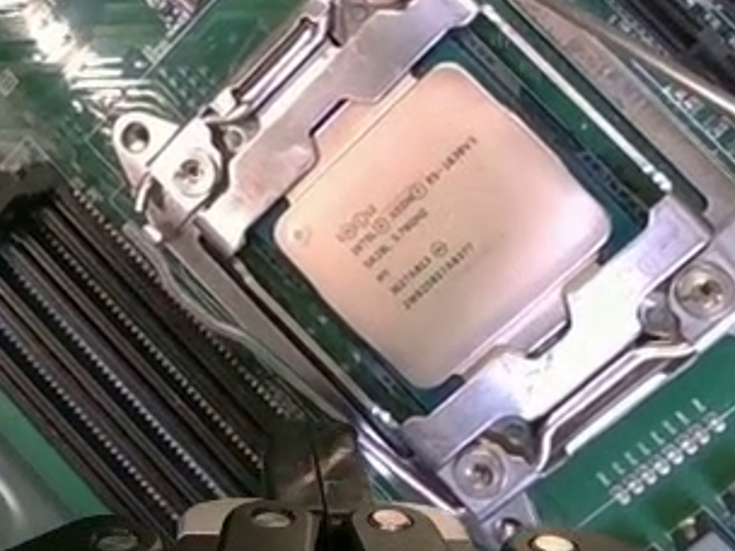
- how far away is the surface at 421,10 from the camera in this shot
- 5.9 inches
- how far away is the surface at 250,341 from the camera in this shot
- 6.7 inches
- how far away is the surface at 54,257 from the camera in this shot
- 6.7 inches
- how far away is the surface at 540,305 from the camera in this shot
- 6.2 inches
- how far away is the surface at 165,1 from the camera in this shot
- 6.3 inches
- how far away is the surface at 542,291 from the camera in this shot
- 6.2 inches
- Estimate the distance that separates the surface at 421,10 and the surface at 540,305.
- 2.0 inches
